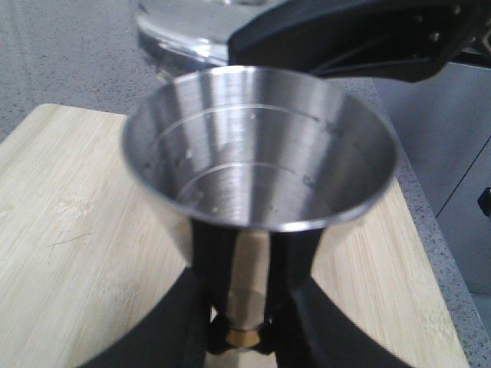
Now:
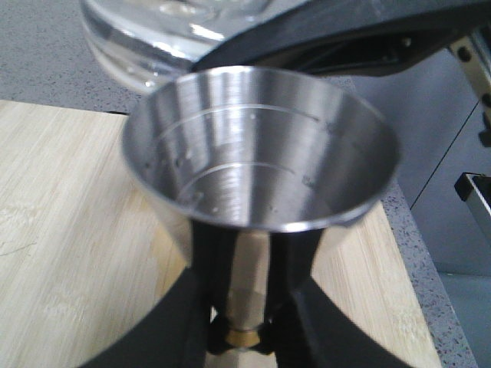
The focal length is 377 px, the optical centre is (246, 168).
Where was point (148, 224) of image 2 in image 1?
hidden
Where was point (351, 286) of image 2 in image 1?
[381, 286]
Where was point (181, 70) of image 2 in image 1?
hidden
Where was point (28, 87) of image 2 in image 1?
[75, 94]
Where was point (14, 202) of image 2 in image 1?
[70, 196]
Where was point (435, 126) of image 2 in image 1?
[458, 141]
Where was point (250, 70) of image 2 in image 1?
moved
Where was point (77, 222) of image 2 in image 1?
[126, 216]
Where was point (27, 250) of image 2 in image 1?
[83, 239]
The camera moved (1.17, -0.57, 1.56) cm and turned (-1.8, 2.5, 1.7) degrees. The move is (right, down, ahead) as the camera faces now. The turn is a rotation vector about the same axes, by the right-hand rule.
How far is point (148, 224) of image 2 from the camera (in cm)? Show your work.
Match in image 1: hidden, so can't triangulate
Estimated depth ~ 21.0 cm
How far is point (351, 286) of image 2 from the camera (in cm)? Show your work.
Match in image 1: (381, 286)
Lens distortion: small
Without the rotation = (381, 286) rotated by (1.8, -2.5, -1.7) degrees = (365, 268)
Shift in y = 268 - 286 = -18 px
Pixels from centre = 268 - 168 = 100 px
Depth = (focal length * move down - pixels from centre * move ahead) / shift = (377 * (-0.57) - 100 * 1.56) / (-18) = (-214.89 - 156) / (-18) = -370.89 / (-18) = 20.6 cm
